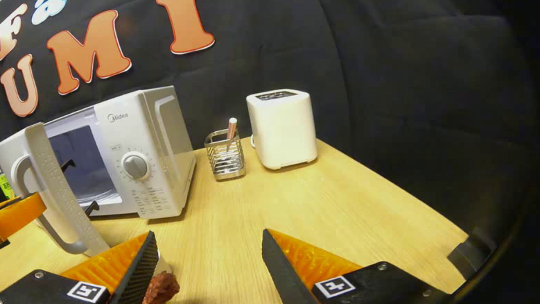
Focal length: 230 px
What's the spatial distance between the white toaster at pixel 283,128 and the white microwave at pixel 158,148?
~241 millimetres
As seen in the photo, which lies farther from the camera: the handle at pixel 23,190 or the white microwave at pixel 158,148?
the white microwave
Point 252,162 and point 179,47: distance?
~515 millimetres
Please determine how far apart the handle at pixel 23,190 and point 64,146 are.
~512 millimetres
